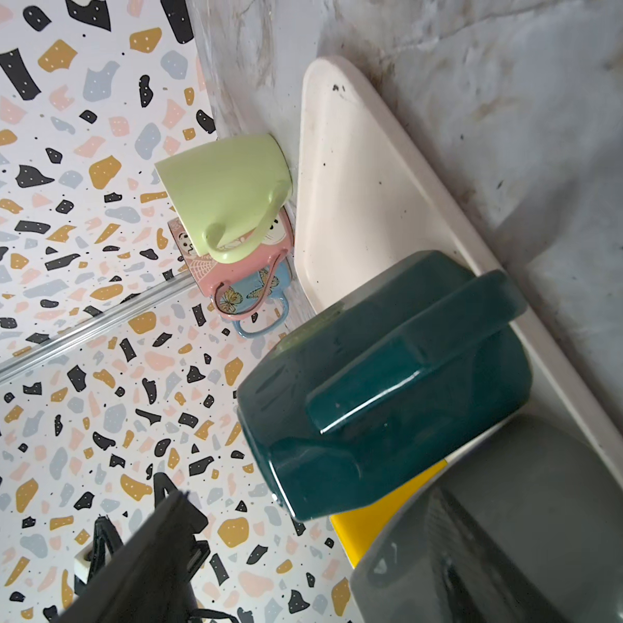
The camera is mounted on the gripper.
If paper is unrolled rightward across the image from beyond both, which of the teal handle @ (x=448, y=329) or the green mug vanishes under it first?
the green mug
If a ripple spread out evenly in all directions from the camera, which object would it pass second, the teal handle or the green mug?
the green mug
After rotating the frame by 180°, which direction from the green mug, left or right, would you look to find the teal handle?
left
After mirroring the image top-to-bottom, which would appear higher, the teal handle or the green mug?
the teal handle
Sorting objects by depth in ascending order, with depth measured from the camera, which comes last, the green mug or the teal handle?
the green mug
